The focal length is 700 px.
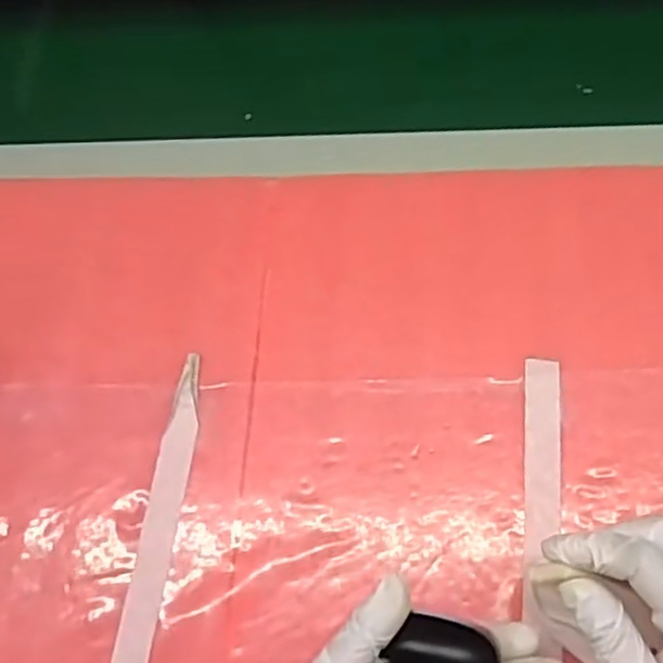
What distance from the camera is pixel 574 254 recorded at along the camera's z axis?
42.4 cm

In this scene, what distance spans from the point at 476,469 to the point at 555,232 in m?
0.16

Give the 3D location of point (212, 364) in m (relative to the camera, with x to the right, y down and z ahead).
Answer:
(-0.067, 0.020, 0.435)

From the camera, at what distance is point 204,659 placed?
1.199ft

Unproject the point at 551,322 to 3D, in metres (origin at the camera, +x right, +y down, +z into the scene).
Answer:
(0.134, -0.004, 0.408)

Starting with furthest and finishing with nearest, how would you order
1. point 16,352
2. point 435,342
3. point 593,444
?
1. point 16,352
2. point 435,342
3. point 593,444

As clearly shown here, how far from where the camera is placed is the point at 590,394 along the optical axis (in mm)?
383

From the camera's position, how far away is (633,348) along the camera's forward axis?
391 millimetres

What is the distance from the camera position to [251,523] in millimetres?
391

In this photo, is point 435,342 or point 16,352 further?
point 16,352

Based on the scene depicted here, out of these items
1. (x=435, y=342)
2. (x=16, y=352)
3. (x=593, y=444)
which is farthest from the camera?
(x=16, y=352)

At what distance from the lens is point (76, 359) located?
0.45 meters

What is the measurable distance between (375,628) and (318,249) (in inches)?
9.38

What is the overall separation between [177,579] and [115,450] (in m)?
0.08

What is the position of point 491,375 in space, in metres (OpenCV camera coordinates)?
(0.095, 0.026, 0.398)

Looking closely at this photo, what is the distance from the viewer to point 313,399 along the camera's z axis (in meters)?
0.41

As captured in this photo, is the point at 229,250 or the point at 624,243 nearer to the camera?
the point at 624,243

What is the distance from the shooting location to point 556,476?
1.211 feet

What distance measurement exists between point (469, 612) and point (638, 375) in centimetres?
16.1

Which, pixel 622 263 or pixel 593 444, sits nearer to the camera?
pixel 593 444

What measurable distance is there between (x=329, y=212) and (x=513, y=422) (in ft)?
0.60

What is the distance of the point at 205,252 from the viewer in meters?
0.47

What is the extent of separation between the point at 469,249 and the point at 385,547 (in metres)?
0.19
